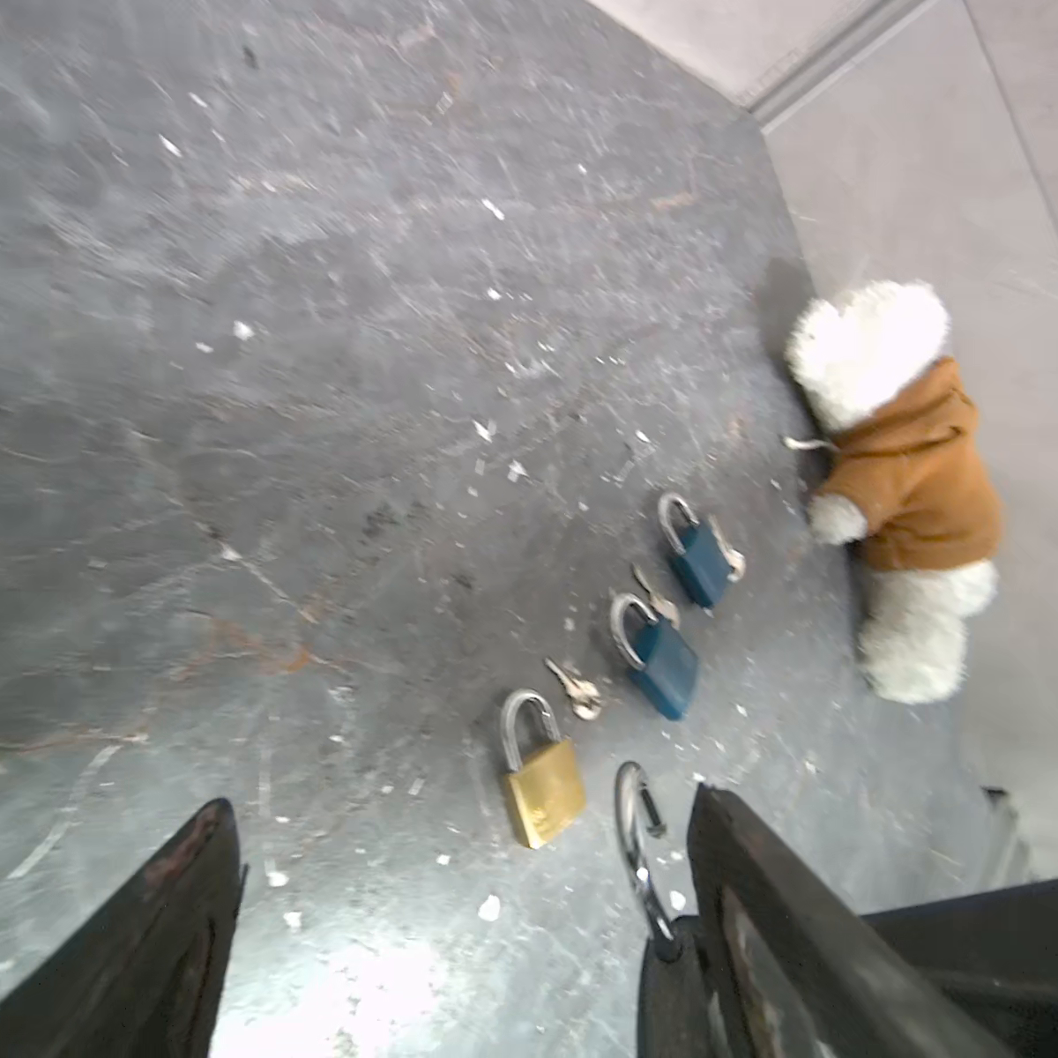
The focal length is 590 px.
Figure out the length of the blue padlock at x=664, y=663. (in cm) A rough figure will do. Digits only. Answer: 6
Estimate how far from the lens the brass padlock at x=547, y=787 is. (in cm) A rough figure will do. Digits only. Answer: 24
